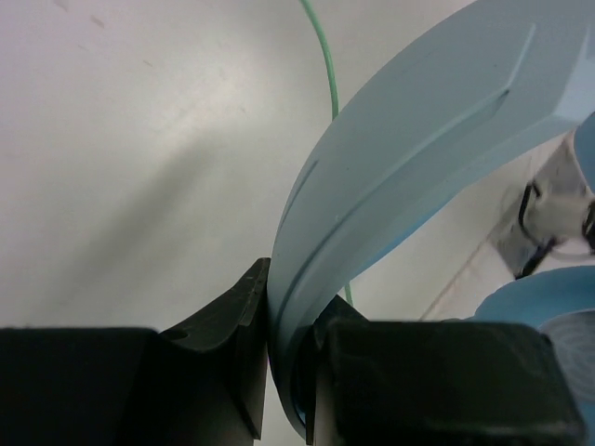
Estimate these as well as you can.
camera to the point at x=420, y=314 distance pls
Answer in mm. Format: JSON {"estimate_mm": 491}
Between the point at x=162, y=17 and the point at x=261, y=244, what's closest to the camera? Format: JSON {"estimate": "point at x=162, y=17"}
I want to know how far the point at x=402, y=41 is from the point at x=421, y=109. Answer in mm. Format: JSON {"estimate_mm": 398}
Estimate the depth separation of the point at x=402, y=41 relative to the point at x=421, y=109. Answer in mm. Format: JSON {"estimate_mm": 341}
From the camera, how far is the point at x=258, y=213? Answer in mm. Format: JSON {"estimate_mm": 375}
